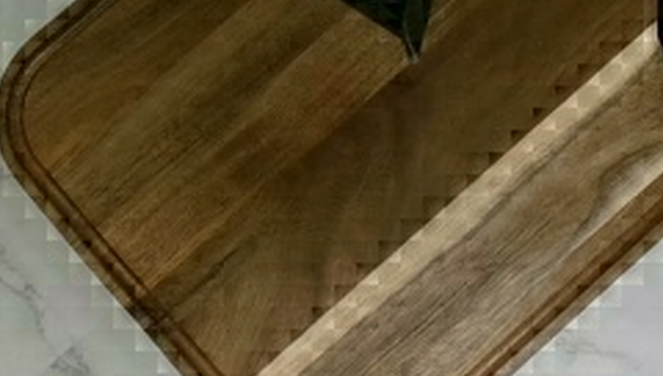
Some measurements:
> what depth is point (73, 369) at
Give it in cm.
48 centimetres
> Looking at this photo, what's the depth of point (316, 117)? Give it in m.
0.47 metres
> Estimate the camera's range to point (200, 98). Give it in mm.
476 millimetres
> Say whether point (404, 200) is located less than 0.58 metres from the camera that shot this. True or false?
true
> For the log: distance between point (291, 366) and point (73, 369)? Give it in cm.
12 centimetres
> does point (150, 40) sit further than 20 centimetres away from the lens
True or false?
true
